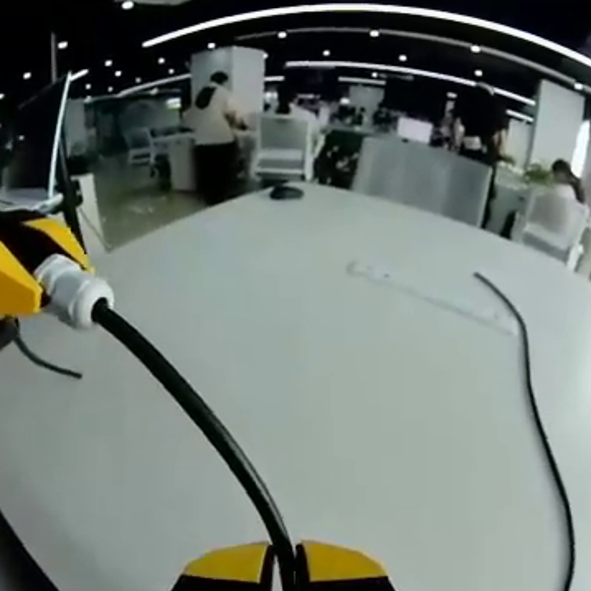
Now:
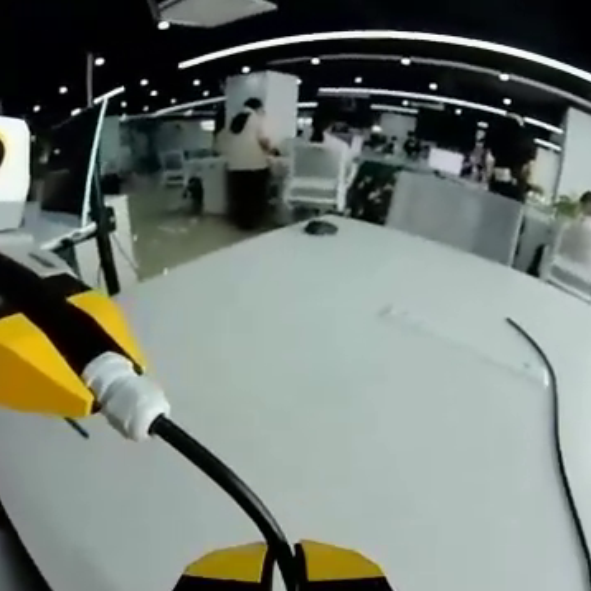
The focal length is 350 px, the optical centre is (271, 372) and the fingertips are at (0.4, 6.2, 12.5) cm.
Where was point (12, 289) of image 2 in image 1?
out of view
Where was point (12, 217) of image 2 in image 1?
out of view
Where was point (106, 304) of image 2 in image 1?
[58, 227]
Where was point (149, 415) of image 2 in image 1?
[91, 298]
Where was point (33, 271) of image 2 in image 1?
out of view
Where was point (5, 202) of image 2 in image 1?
out of view
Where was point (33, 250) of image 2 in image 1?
out of view
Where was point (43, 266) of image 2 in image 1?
[4, 204]
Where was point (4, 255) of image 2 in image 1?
out of view
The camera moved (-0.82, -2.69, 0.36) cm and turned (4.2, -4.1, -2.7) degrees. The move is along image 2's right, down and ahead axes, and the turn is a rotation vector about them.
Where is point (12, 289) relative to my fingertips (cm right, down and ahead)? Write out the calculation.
In image 1: out of view, so can't triangulate
Depth: about 13.0 cm
Right of the camera: about -12.4 cm
Down from the camera: about -4.0 cm
Offset = (right, down, depth) - fingertips = (-12.4, -4.0, 13.0) - (0.4, 6.2, 12.5) = (-12.8, -10.2, 0.5) cm
Between the fingers? no
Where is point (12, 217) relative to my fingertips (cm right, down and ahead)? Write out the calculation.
In image 1: out of view, so can't triangulate
Depth: about 14.5 cm
Right of the camera: about -14.9 cm
Down from the camera: about -9.0 cm
Offset = (right, down, depth) - fingertips = (-14.9, -9.0, 14.5) - (0.4, 6.2, 12.5) = (-15.3, -15.2, 2.0) cm
Between the fingers? no
